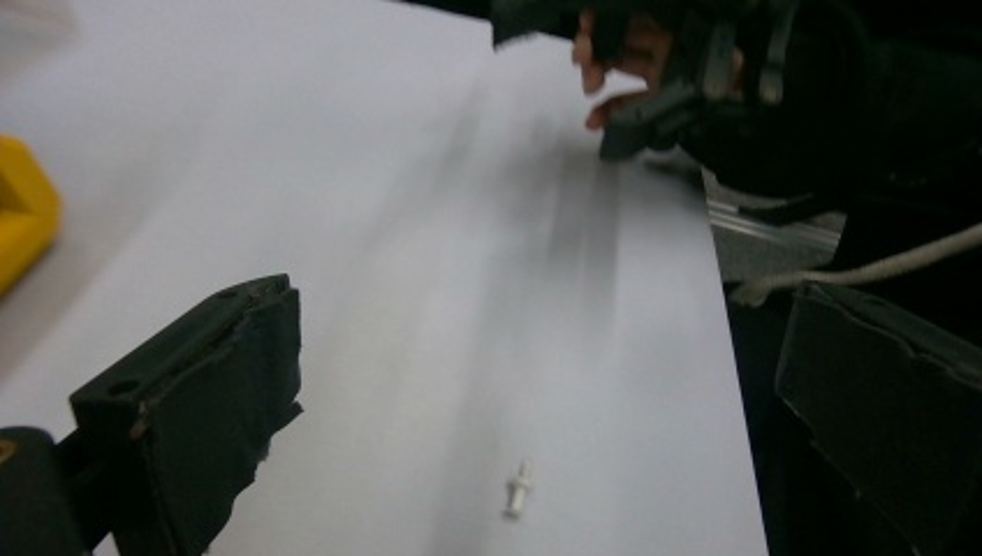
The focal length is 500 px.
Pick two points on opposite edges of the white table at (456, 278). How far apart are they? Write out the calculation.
Physical size ≈ 35.0 cm
Edge pixels: (28, 278), (719, 278)
Size in pixels = 719 - 28 = 691 px
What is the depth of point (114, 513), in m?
0.059
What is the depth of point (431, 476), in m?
0.201
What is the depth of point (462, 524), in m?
0.192
